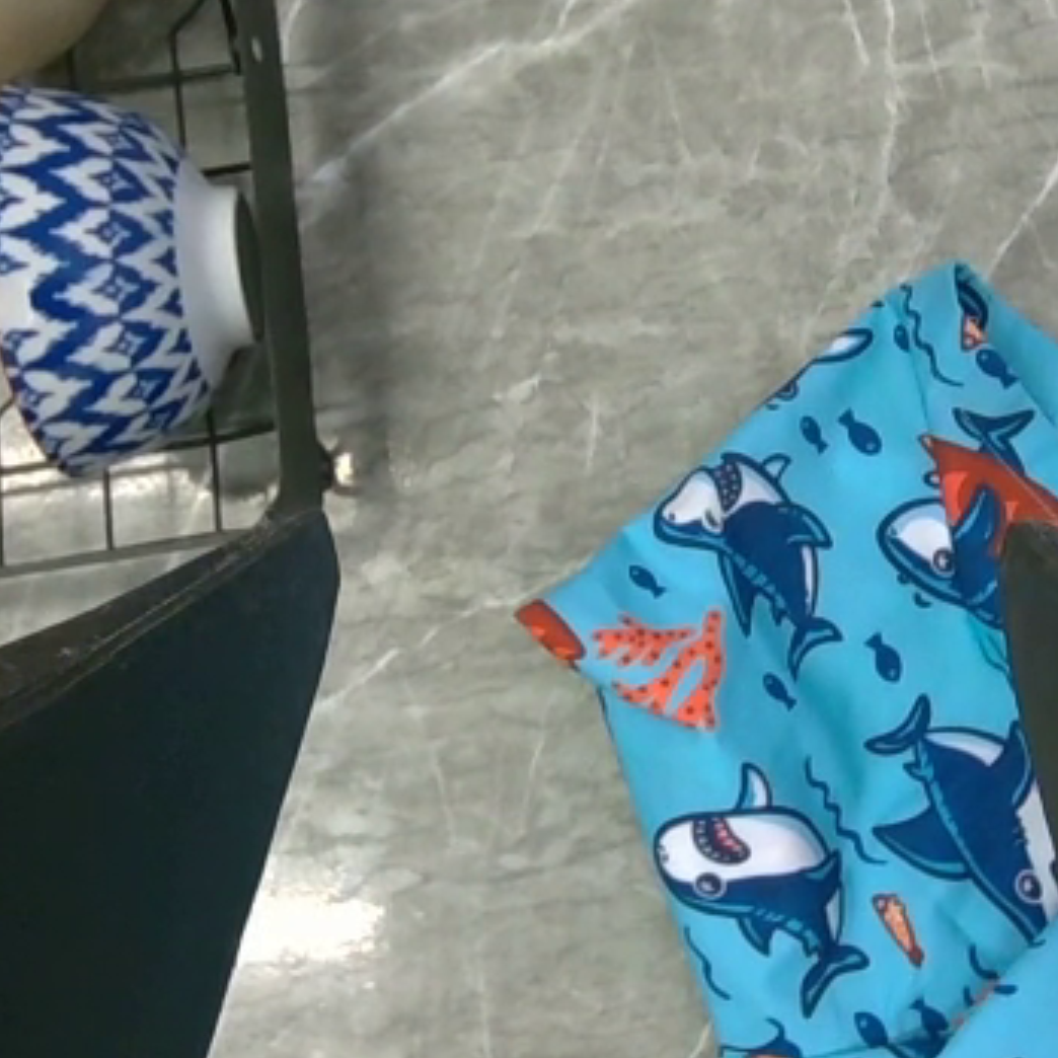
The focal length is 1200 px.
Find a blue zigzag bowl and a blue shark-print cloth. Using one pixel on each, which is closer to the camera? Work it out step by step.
Blue zigzag bowl: pixel (114, 284), depth ≈ 31.5 cm
Blue shark-print cloth: pixel (788, 646), depth ≈ 39.5 cm
Compare the depths: 31.5 < 39.5
Answer: blue zigzag bowl
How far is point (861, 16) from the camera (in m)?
0.446
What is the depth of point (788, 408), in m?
0.412
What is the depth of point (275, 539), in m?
0.132
